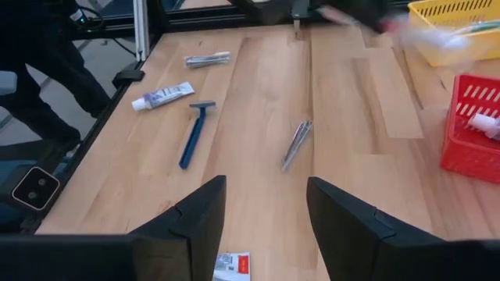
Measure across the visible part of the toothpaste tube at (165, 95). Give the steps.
Real size ≈ 10.1 cm
Opposite edges: (132, 107), (191, 87)
Size in pixels = √((191 − 132)² + (107 − 87)²) = 62 px
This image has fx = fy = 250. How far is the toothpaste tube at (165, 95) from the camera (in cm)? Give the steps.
Distance from the camera = focal length × real size / size in pixels = 250 × 10.1 / 62 = 40.7 cm
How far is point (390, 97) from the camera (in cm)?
36.0
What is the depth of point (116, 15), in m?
0.623
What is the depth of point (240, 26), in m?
0.549
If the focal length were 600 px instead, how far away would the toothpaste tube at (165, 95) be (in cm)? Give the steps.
Distance from the camera = focal length × real size / size in pixels = 600 × 10.1 / 62 = 97.7 cm
